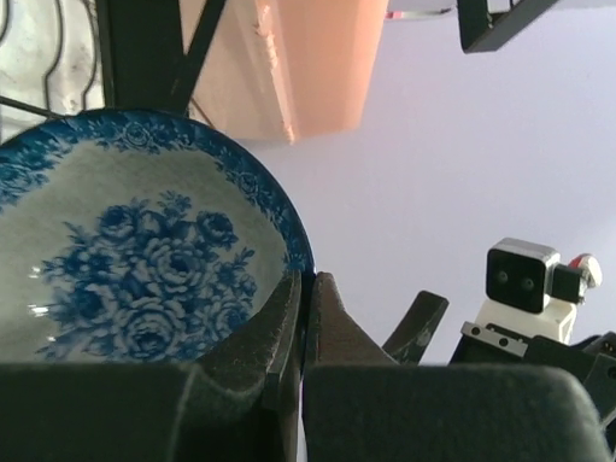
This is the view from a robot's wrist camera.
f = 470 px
Depth reading at the spot at (615,128)?
1. 76.0 cm
2. 306.9 cm
3. 152.7 cm
4. 37.8 cm
Answer:
1
Please tell me the depth of the spot at (77,72) as seen from the camera.
1. 51.7 cm
2. 28.3 cm
3. 94.2 cm
Answer:
2
Measure how far the spot at (345,116) and the spot at (203,185) are from each other.
1. 49.0 cm
2. 30.3 cm
3. 18.7 cm
4. 11.6 cm
Answer:
1
The spot at (414,235) and the spot at (615,128): distance?
1. 13.1 cm
2. 7.6 cm
3. 38.7 cm
4. 22.5 cm
Answer:
3
Checking: how far is the spot at (345,116) from my camera right now?
1. 16.0 cm
2. 63.0 cm
3. 31.8 cm
Answer:
2
Camera-wise, the spot at (414,235) or the spot at (44,338), which is closer?
1. the spot at (44,338)
2. the spot at (414,235)
Answer:
1
which is deeper the spot at (203,185) or the spot at (428,44)
1. the spot at (428,44)
2. the spot at (203,185)
Answer:
1
Estimate the true distance between the spot at (428,44) and the spot at (77,72).
1. 31.0 cm
2. 44.9 cm
3. 65.0 cm
4. 21.4 cm
Answer:
3
